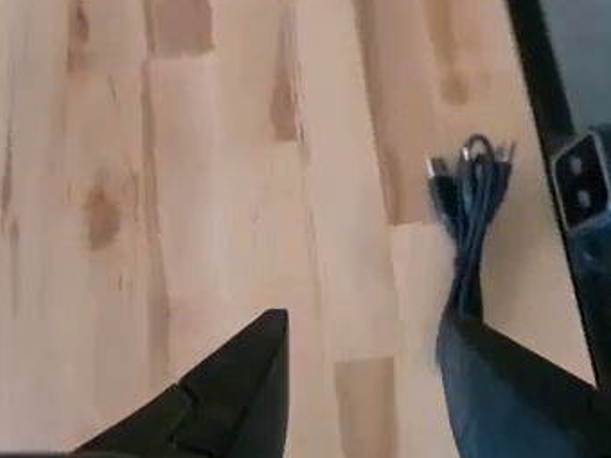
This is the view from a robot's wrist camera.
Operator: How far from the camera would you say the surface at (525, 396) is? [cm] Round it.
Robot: 7 centimetres.
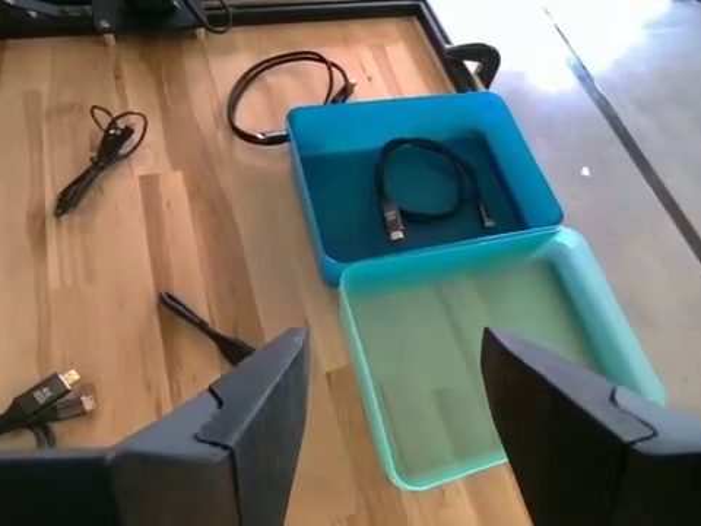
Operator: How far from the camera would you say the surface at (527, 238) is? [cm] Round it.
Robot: 47 centimetres.
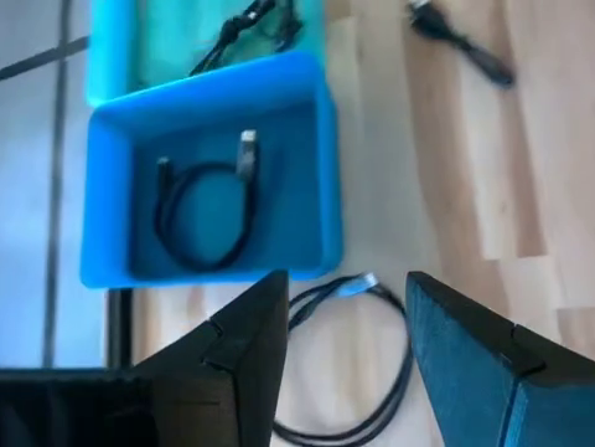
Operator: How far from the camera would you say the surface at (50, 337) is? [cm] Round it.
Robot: 177 centimetres.
